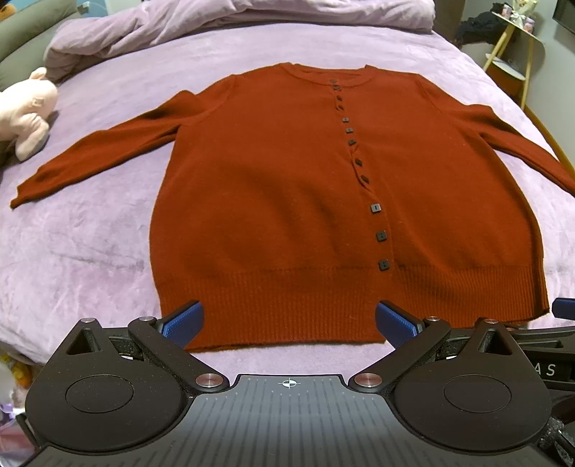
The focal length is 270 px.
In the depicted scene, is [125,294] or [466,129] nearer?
[125,294]

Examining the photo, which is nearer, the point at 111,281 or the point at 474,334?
the point at 474,334

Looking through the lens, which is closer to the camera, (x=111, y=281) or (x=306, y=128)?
(x=111, y=281)

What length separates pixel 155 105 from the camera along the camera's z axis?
43.0 cm

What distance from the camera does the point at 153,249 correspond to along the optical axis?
252 millimetres

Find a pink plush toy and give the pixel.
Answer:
(28, 111)

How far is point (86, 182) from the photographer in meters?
0.326

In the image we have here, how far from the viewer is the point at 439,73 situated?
0.479 m

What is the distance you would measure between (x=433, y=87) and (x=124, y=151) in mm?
573

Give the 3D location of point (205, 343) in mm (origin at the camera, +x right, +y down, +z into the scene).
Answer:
(-73, 95, 218)

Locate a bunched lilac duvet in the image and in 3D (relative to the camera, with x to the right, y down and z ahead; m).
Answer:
[215, 18], at (-0.245, -0.754, 0.671)

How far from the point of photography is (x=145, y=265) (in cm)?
26.0

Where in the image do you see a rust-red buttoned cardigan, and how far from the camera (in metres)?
(274,200), 0.269 metres

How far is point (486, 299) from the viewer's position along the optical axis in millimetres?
218

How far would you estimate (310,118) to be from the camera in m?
0.360

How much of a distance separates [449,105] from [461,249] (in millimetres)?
323

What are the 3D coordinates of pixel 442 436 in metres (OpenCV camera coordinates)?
(0.032, 0.041, 0.037)

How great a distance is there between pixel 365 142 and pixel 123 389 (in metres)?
0.353

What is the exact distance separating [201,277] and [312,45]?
630 mm

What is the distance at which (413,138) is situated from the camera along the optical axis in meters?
0.334
